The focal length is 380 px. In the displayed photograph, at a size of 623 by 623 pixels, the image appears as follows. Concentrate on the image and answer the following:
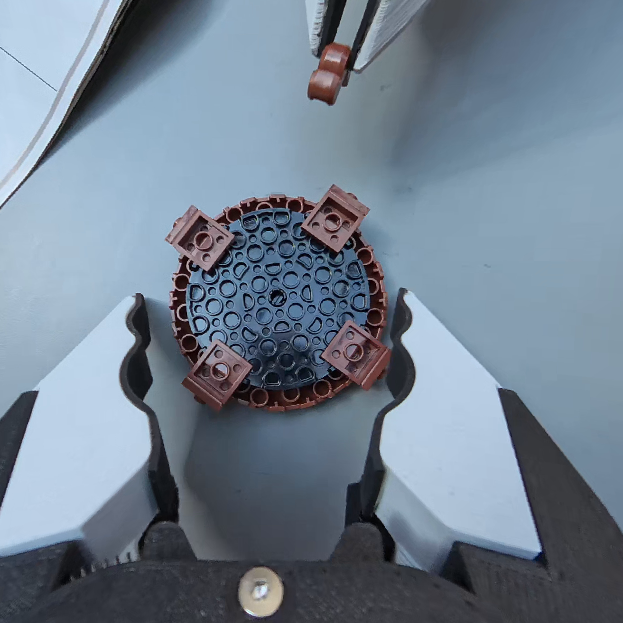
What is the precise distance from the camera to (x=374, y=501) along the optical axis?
0.074 metres

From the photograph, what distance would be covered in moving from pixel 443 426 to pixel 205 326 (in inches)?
3.34

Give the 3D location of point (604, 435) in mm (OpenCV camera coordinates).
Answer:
(108, 48, 155)

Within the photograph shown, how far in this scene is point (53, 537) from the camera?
0.055 m

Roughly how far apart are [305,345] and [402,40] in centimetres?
13.7

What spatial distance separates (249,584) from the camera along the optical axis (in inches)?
1.95

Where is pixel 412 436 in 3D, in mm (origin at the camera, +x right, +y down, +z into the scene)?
(19, 25, 78)

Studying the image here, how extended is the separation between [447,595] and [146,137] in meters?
0.174

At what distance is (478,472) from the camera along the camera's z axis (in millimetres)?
72

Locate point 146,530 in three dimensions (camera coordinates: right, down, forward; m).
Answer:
(-0.032, 0.042, 0.068)

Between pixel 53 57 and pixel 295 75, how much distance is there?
0.098 m

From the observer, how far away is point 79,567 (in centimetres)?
5.6

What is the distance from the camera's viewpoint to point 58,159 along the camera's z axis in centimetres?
15.1

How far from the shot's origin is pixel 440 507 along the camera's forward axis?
6.5cm

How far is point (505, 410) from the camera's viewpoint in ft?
0.281

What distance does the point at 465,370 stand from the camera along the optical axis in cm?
9.7
